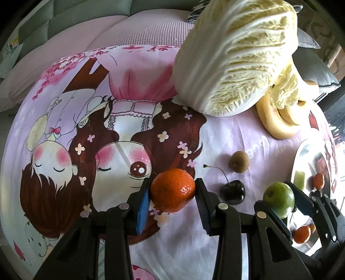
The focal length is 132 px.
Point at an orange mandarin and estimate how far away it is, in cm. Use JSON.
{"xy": [173, 190], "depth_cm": 9.8}
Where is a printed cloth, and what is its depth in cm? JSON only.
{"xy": [215, 138], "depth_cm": 16.7}
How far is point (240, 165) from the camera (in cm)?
14.2
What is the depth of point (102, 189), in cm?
13.5
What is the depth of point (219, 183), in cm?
14.9
